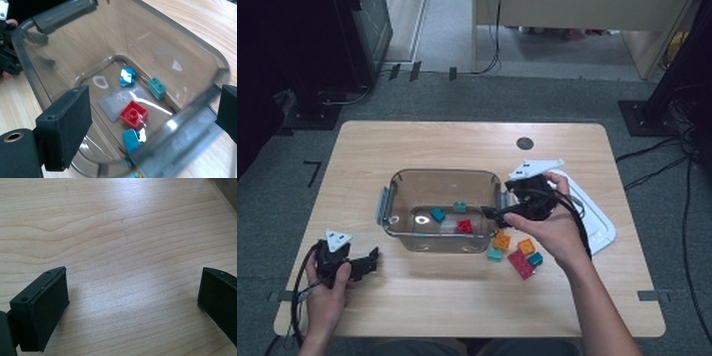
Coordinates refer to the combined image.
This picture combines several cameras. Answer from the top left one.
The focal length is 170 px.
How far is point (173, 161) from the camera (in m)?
0.136
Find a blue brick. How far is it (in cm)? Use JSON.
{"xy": [127, 76], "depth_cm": 29.7}
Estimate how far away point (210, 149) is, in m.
0.237
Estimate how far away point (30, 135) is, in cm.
6.2
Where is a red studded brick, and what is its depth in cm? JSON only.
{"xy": [133, 114], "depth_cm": 26.3}
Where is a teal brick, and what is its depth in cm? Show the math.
Position in the image: (157, 87)
Edges: (149, 81), (164, 96)
Span in pixels = sqrt((164 - 149)^2 + (96 - 81)^2) = 21 px
True span: about 3.5 cm
Distance from the camera = focal length * true span / span in pixels = 170 * 3.5 / 21 = 28.3 cm
